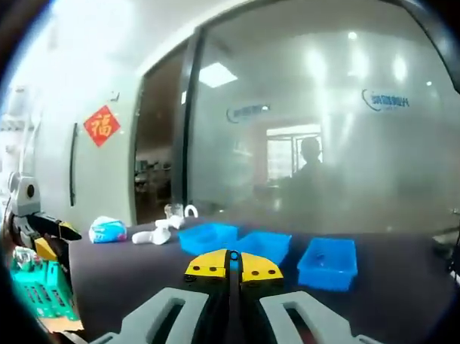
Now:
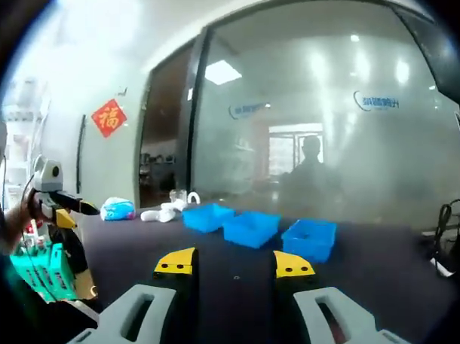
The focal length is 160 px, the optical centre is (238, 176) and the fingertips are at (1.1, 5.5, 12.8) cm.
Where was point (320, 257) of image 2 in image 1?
[341, 286]
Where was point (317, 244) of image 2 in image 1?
[338, 272]
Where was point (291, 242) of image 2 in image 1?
[307, 273]
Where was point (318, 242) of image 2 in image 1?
[337, 268]
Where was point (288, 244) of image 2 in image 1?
[305, 275]
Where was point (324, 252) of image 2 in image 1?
[345, 280]
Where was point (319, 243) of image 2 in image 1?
[338, 270]
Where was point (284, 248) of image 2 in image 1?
[299, 277]
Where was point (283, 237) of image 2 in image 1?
[299, 267]
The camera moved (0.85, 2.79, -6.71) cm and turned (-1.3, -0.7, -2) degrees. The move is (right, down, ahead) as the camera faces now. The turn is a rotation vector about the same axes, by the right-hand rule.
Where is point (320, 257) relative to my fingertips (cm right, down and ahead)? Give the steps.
Same point in image 1: (341, 286)
Lens distortion: too large to triangulate
Depth by eye ≈ 27.7 cm
Right of the camera ≈ 17.7 cm
Down from the camera ≈ 17.4 cm
Offset = (right, down, depth) − fingertips = (17.7, 17.4, 27.7) − (1.1, 5.5, 12.8) = (16.6, 11.9, 14.9) cm
Between the fingers? no
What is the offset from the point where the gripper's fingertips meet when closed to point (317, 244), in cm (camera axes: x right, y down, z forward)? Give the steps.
Same point in image 1: (338, 272)
Lens distortion: too large to triangulate
Depth by eye ≈ 28.2 cm
Right of the camera ≈ 16.6 cm
Down from the camera ≈ 14.1 cm
Offset = (right, down, depth) − fingertips = (16.6, 14.1, 28.2) − (1.1, 5.5, 12.8) = (15.5, 8.6, 15.4) cm
Between the fingers? no
